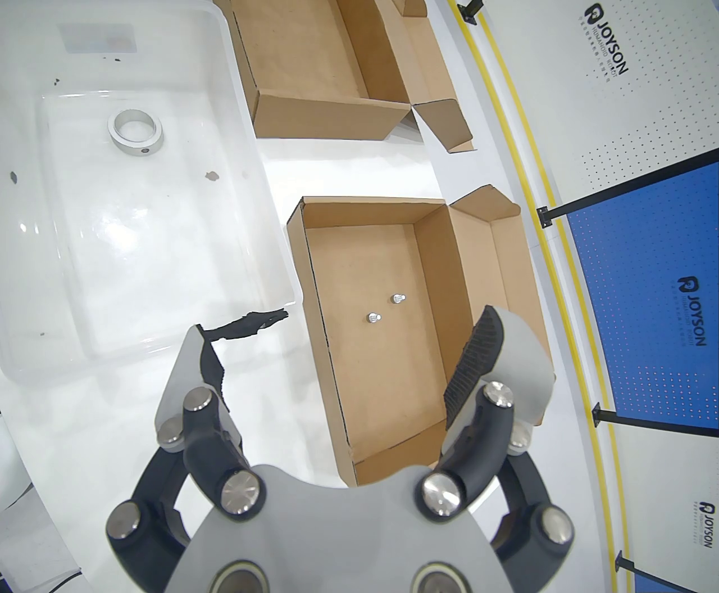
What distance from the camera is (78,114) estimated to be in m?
0.24

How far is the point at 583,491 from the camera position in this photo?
177.5 centimetres

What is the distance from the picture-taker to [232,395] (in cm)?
28.4

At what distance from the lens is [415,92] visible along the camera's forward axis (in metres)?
0.40

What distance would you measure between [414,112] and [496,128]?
1737 millimetres

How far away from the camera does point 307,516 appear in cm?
5.3

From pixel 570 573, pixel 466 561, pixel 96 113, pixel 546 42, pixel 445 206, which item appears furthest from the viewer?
pixel 570 573

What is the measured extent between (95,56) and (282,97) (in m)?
0.18

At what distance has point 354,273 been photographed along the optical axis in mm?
369

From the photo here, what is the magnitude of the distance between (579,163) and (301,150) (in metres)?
2.05

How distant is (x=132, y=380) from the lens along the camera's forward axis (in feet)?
0.81

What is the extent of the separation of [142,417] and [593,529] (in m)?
3.07

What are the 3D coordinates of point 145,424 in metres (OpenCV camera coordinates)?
(-0.196, 0.124, 0.247)

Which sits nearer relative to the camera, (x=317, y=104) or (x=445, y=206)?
(x=317, y=104)

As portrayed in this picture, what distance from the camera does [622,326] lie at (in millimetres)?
1638

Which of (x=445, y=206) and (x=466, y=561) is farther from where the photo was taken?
(x=445, y=206)

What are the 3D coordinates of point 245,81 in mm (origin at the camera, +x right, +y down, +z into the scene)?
(-113, -226, 273)
